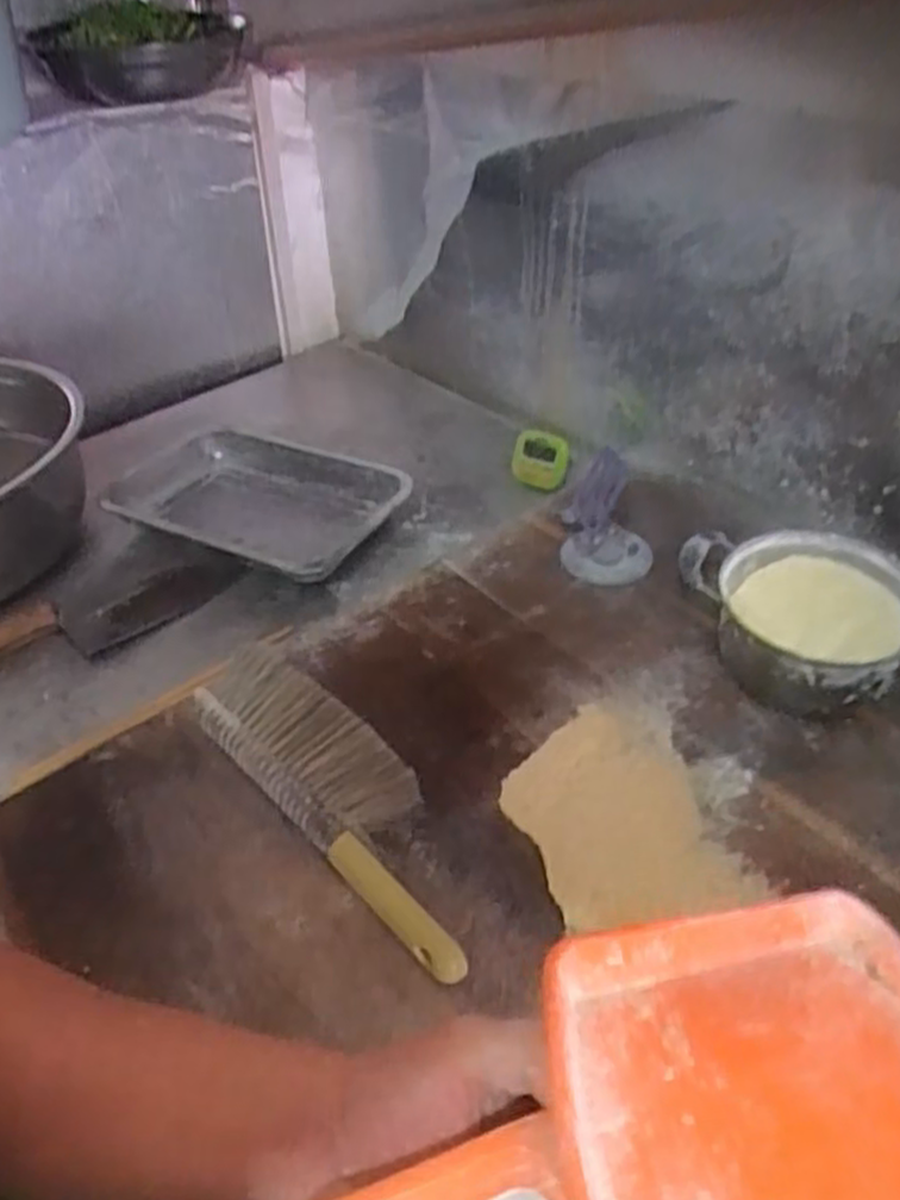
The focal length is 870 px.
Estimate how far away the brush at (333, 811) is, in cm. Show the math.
Opposite edges: (202, 684), (467, 972)
Real span across the line of sight: about 28.2 cm
Apparent span = sqrt((467 - 202)^2 + (972 - 684)^2) = 391 px
Depth = focal length * real span / apparent span = 870 * 28.2 / 391 = 62.7 cm
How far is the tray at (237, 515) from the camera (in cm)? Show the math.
Opposite edges: (101, 505), (411, 480)
Real span across the line of sight: about 34.6 cm
Apparent span = sqrt((411 - 101)^2 + (505 - 480)^2) = 311 px
Depth = focal length * real span / apparent span = 870 * 34.6 / 311 = 96.8 cm
